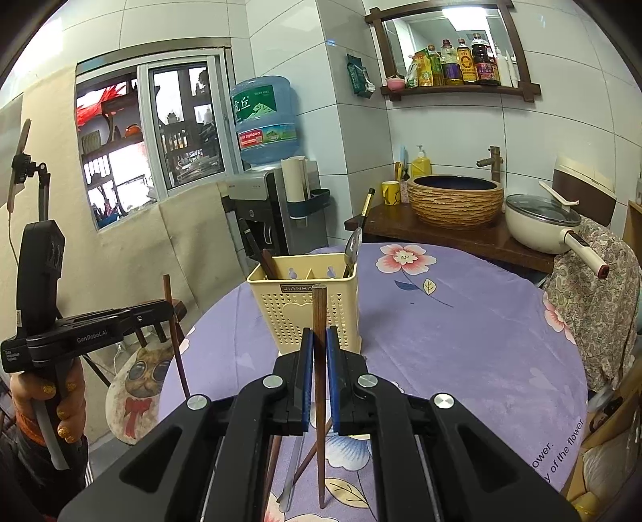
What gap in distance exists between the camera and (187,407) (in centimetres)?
5.8

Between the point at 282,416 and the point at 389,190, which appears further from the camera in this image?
the point at 389,190

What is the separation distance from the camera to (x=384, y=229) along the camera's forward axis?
33.98 inches

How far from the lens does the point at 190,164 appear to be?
1.002 meters

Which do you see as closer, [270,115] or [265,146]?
[270,115]

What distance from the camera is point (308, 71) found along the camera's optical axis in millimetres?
782

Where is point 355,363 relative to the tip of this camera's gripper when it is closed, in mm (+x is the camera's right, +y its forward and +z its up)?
(12, -39, 1)

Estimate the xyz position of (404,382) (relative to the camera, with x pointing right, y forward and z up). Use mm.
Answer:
(117, 306, -156)

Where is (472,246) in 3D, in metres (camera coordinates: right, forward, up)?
(0.462, 0.647, 0.073)

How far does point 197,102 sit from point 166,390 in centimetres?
125.0

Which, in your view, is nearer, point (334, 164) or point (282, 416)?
point (282, 416)

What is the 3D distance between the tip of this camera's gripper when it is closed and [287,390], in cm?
5.5

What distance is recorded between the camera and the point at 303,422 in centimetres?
6.3

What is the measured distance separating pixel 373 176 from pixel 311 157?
0.297m

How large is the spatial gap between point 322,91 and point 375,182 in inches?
19.14

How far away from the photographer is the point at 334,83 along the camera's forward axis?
29.99 inches

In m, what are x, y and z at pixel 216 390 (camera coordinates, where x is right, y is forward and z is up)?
(-0.167, 0.334, -0.191)

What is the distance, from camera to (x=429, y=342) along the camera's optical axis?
1.183ft

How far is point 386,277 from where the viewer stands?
554 millimetres

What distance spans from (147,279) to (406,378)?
3.447 ft

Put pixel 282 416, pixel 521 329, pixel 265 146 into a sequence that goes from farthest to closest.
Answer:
pixel 265 146 > pixel 521 329 > pixel 282 416

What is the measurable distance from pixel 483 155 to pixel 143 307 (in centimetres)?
122.6

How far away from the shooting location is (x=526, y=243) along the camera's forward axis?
0.538m

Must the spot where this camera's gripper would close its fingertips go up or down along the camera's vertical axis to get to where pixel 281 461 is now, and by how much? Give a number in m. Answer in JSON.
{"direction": "down", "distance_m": 0.193}

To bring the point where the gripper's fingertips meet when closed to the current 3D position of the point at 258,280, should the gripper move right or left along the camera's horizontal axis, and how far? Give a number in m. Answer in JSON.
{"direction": "left", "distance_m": 0.088}

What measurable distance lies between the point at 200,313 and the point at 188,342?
746 mm

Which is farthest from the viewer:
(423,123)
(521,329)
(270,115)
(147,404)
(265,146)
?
(423,123)
